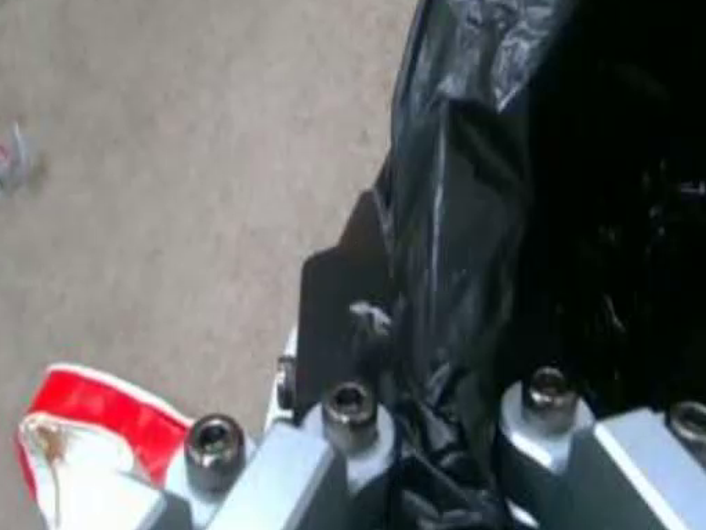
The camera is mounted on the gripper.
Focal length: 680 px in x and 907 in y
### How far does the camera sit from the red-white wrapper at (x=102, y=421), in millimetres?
509 mm

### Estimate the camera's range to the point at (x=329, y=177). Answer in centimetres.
66.7 cm

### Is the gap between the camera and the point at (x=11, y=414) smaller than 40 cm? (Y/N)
N

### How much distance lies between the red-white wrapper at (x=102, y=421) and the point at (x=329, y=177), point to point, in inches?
10.9 in

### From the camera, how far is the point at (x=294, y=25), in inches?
31.0 in

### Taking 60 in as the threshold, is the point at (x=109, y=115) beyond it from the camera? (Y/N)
N

